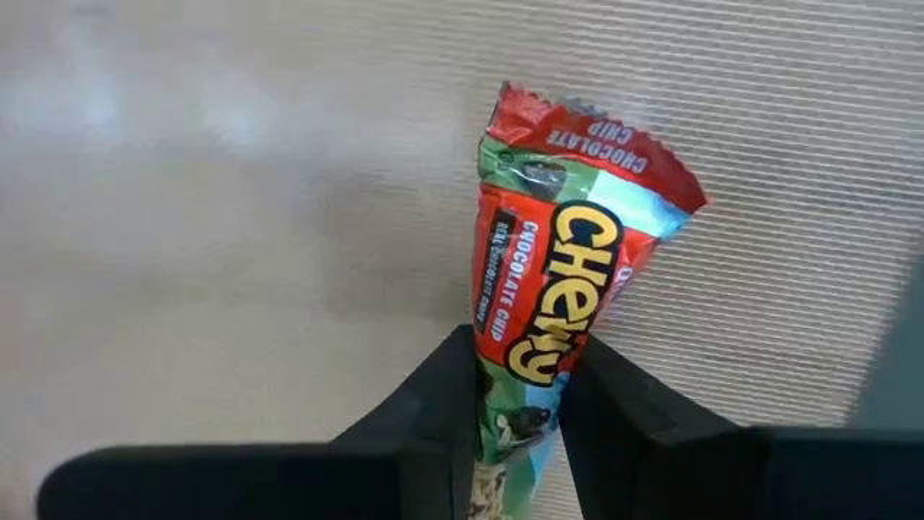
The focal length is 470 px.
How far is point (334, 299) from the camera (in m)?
0.129
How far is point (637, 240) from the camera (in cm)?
7.5
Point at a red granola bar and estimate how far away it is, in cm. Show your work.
Pixel: (556, 325)
Edge pixels: (478, 452), (615, 118)
Span in the image = sqrt((615 - 478)^2 + (452 - 118)^2) = 361 px
Actual span ≈ 6.7 cm
Distance from the camera = focal length * actual span / span in the image = 470 * 6.7 / 361 = 8.7 cm
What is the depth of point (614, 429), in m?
0.067
